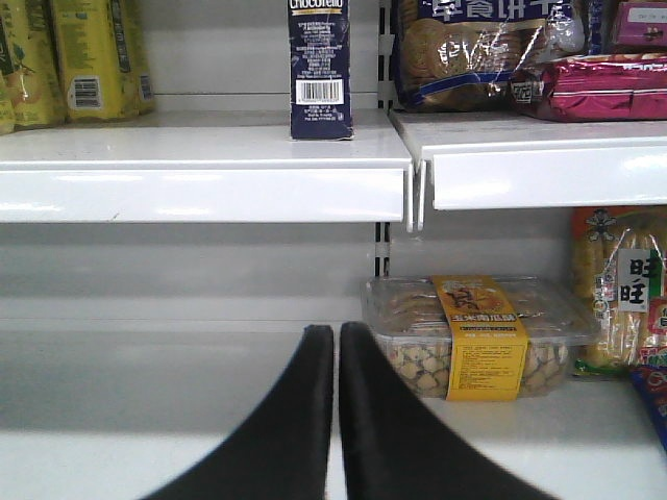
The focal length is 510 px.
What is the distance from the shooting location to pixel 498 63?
0.48 m

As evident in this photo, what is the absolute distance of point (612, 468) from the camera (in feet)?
1.52

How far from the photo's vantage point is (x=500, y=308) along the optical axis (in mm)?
552

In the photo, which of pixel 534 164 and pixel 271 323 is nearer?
pixel 534 164

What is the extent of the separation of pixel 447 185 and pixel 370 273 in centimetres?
41.5

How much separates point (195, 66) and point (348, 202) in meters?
0.41

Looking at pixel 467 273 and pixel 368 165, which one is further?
pixel 467 273

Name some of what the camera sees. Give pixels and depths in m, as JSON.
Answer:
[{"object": "yellow label", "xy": [479, 333], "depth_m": 0.508}]

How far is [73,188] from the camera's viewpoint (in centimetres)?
28.2

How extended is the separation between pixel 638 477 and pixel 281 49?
1.811ft

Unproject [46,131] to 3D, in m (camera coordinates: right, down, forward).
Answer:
(-0.243, -0.086, 0.435)

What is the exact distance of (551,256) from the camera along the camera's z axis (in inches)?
25.34

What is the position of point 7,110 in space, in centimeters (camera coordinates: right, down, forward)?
(-26.4, -9.9, 41.7)

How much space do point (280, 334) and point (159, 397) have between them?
0.17 metres

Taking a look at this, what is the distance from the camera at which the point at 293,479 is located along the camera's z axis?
0.200 ft

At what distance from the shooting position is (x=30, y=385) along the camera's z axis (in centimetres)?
60.5

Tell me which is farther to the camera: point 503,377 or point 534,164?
point 503,377

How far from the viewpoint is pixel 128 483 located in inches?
18.18
